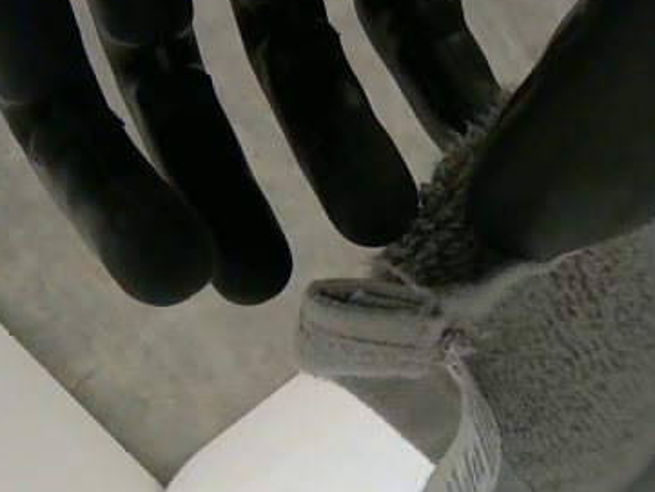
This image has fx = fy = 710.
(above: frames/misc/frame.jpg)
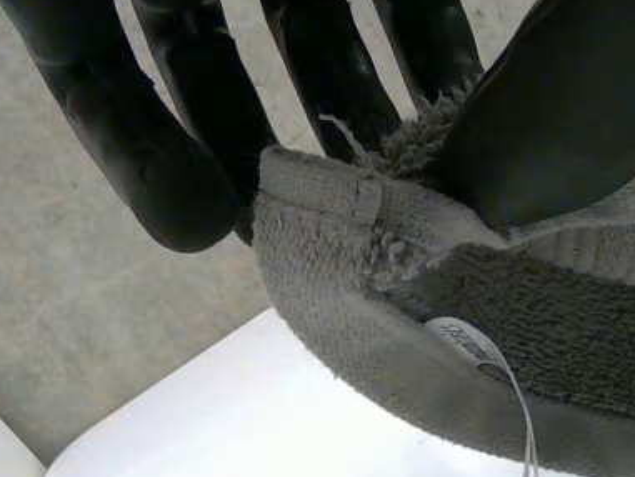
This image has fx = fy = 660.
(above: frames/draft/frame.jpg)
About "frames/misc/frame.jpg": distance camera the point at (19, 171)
~689 millimetres

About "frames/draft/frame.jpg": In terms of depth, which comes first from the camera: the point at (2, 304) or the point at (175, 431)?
the point at (175, 431)

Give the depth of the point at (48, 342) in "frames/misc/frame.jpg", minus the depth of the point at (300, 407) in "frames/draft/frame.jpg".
240 millimetres

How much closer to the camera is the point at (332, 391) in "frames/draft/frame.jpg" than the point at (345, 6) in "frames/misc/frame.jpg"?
217 millimetres

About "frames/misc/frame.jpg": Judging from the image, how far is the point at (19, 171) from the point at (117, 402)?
~248 millimetres

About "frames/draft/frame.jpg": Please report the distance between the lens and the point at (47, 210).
~677 millimetres

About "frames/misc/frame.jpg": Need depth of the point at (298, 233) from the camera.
~732 millimetres

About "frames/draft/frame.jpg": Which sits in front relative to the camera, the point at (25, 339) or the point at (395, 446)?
the point at (395, 446)

